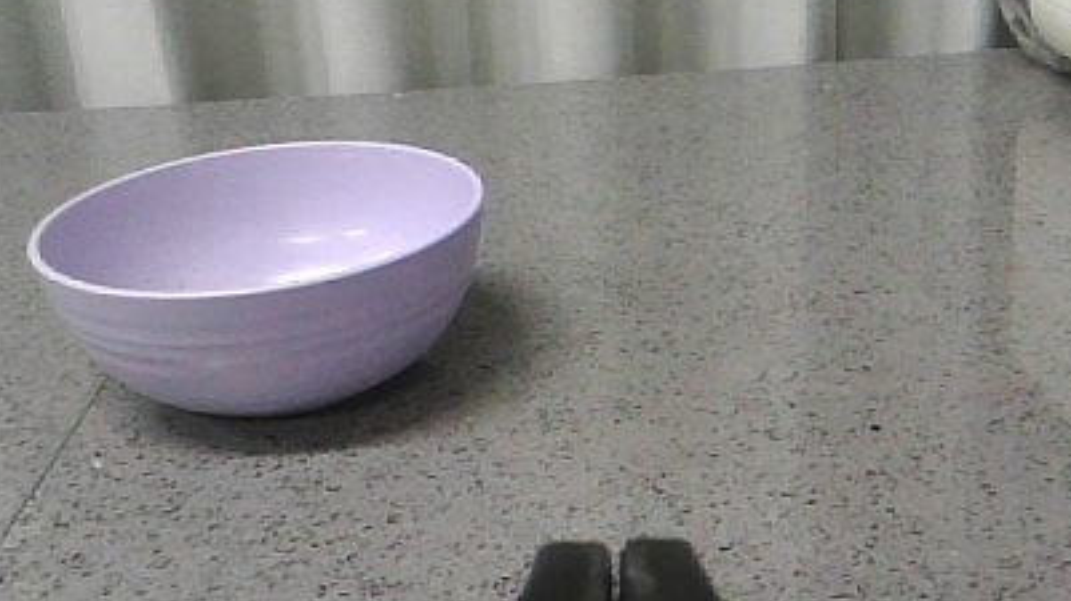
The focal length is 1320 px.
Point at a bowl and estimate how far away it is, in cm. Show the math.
Location: (295, 316)
Opposite edges: (51, 304), (473, 257)
Apparent size = sqrt((473 - 51)^2 + (304 - 257)^2) = 425 px
Actual size ≈ 11.6 cm
Distance = focal length * actual size / apparent size = 1320 * 11.6 / 425 = 36.0 cm
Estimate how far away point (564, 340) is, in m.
0.437
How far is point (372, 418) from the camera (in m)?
0.396
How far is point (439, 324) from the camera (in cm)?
39.4
